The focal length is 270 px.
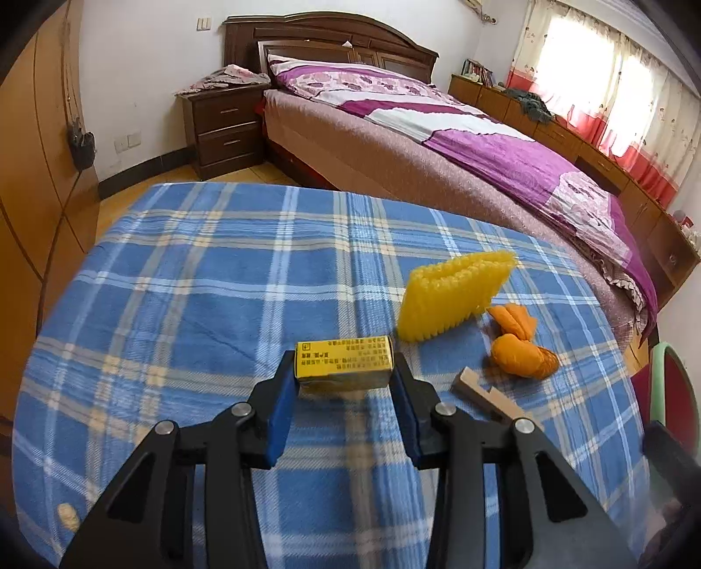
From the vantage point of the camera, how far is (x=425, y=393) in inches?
3.46

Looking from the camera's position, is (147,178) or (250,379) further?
(147,178)

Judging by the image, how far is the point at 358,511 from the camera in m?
0.097

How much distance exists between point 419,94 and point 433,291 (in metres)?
2.005

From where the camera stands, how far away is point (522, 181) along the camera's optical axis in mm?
599

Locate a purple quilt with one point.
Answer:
[503,153]

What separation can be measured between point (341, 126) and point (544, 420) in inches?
41.23

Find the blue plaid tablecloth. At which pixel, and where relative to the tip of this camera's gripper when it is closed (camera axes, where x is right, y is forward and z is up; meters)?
[197, 285], offset (-0.104, 0.036, 0.038)

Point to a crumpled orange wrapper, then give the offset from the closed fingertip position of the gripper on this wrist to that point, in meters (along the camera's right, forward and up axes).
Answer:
[521,345], offset (0.114, 0.016, -0.002)

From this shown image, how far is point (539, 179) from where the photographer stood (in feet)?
1.913

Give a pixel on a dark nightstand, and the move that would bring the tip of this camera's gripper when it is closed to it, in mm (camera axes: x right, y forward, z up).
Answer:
(223, 127), offset (-662, 1010, 904)

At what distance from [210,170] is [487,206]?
1.387 metres

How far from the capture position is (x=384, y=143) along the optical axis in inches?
31.05

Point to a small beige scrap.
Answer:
(68,516)

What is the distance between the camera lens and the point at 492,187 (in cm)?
63.6

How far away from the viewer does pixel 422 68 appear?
1896 millimetres

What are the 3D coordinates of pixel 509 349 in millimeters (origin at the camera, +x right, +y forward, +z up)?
(105, 148, -38)

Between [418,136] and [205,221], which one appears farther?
[418,136]

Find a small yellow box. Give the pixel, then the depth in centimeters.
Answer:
(344, 360), 10.7 centimeters

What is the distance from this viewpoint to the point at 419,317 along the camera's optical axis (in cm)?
14.4

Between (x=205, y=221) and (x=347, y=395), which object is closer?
(x=347, y=395)

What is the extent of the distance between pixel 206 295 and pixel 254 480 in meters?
0.118

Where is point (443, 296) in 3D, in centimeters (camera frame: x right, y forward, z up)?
(5.0, 13.4, -0.4)
